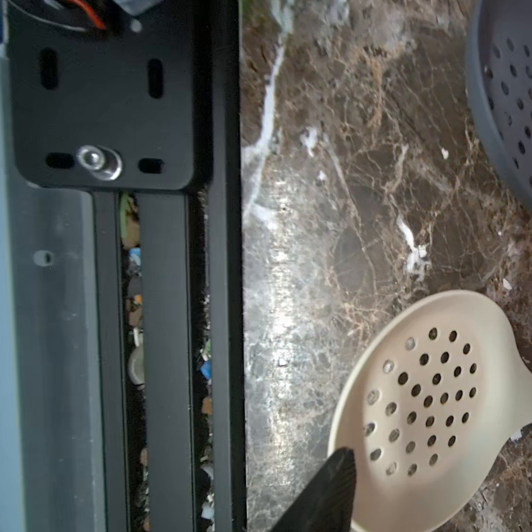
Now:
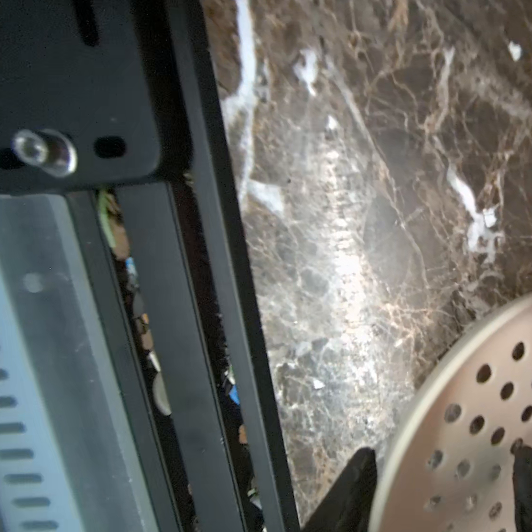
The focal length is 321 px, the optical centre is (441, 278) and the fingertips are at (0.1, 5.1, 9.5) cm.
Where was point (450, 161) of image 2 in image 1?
[399, 212]
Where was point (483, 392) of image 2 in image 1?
[408, 356]
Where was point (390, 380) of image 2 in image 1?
[341, 361]
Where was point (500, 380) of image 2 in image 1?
[420, 350]
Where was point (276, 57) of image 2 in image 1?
[288, 127]
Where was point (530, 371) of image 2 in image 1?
[440, 349]
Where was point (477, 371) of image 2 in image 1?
[405, 340]
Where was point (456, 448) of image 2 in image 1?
[388, 392]
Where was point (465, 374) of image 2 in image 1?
[397, 340]
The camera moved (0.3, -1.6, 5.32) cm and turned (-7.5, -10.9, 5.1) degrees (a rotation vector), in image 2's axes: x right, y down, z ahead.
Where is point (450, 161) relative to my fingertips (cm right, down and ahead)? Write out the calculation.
Same point in image 1: (399, 212)
Lens distortion: small
Without the rotation = (399, 212) rotated by (7.5, 10.9, -5.1) degrees = (452, 169)
Shift in y = 169 - 161 = 8 px, too small to triangulate
Estimated depth ≈ 10.8 cm
Right of the camera ≈ 0.3 cm
Down from the camera ≈ -3.7 cm
Offset = (right, down, depth) - fingertips = (0.3, -3.7, 10.8) - (0.1, 5.1, 9.5) = (0.2, -8.8, 1.3) cm
Is that point where the fingertips would close? no
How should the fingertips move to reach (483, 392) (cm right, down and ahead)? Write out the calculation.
Same point in image 1: (408, 356)
Lens distortion: small
Without the rotation = (408, 356) rotated by (7.5, 10.9, -5.1) degrees = (474, 312)
Shift in y = 312 - 392 = -80 px
Pixels from centre = 312 - 278 = 34 px
Depth = (focal length * move down - pixels from centre * move ahead) / shift = (321 * (-1.6) - 34 * 5.32) / (-80) = (-513.6 - 180.88) / (-80) = -694.48 / (-80) = 8.7 cm
Right of the camera ≈ 1.1 cm
Down from the camera ≈ 2.9 cm
Offset = (right, down, depth) - fingertips = (1.1, 2.9, 8.7) - (0.1, 5.1, 9.5) = (1.0, -2.2, -0.8) cm
Is that point where the fingertips would close? no
